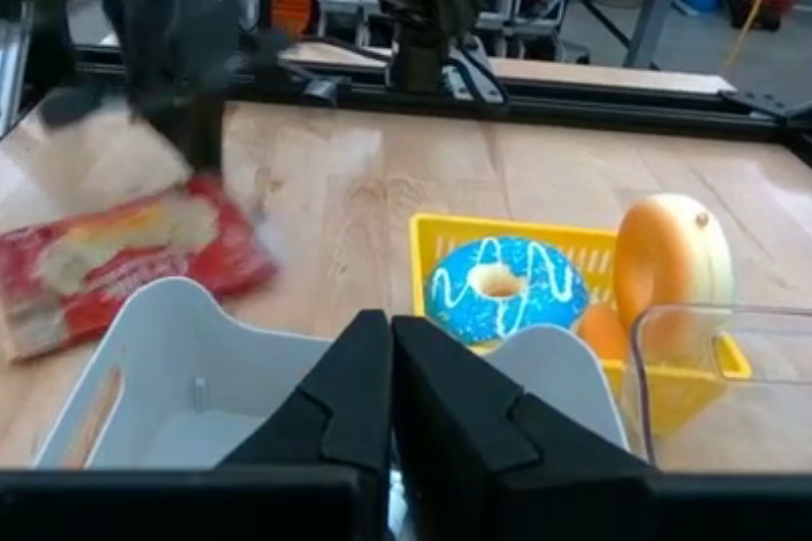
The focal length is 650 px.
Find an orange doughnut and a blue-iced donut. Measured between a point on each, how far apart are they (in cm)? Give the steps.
Orange doughnut: at (671, 243), depth: about 29.9 cm
Blue-iced donut: at (505, 283), depth: about 33.4 cm
Gap in the image plane: about 7.0 cm
Depth gap = 33.4 - 29.9 = 3.5 cm
Distance = sqrt(gap in the image plane^2 + depth gap^2) = sqrt(7.0^2 + 3.5^2) = 7.8 cm
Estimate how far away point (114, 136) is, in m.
0.551
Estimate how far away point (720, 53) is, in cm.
326.7
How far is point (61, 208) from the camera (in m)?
0.460
